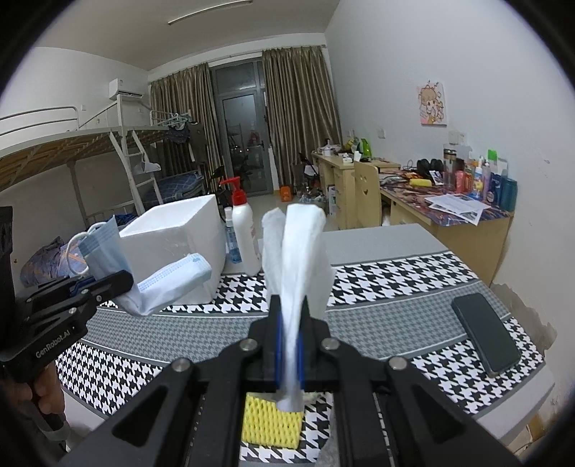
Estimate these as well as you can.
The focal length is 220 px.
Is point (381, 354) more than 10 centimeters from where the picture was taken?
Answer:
yes
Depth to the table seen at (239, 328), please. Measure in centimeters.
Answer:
32 centimeters
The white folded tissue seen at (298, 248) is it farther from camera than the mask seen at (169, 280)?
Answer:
no
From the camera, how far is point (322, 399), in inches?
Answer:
8 inches
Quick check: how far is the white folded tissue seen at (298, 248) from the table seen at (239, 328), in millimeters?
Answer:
253 millimeters
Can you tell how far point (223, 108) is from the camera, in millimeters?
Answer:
3286 millimeters
